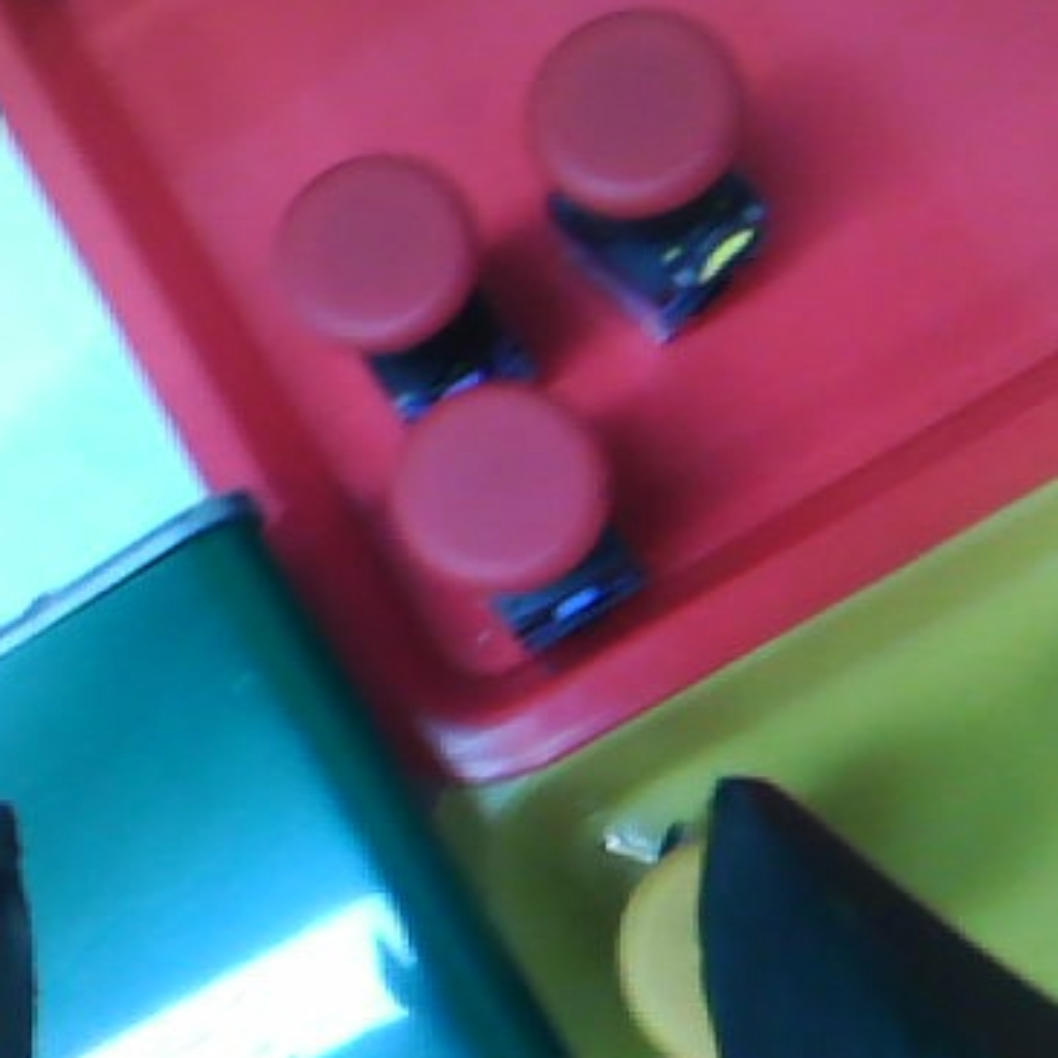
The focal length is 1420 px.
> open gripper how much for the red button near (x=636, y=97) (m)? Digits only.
0.036
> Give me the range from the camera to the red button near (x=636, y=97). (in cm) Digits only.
24.9
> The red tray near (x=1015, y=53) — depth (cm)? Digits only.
31.1
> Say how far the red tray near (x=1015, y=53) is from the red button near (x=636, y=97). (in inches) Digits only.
4.6
